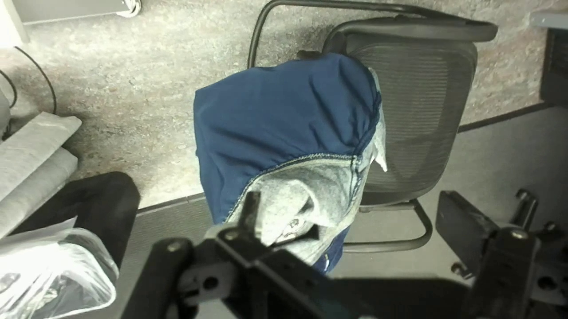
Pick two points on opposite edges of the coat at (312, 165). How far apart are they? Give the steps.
Real size ≈ 25.8 cm
Endpoints: (201, 183), (385, 154)
Apparent size = √((385 − 201)² + (183 − 154)²) = 186 px
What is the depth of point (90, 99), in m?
1.269
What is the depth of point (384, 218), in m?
1.709
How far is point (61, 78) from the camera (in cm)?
121.9
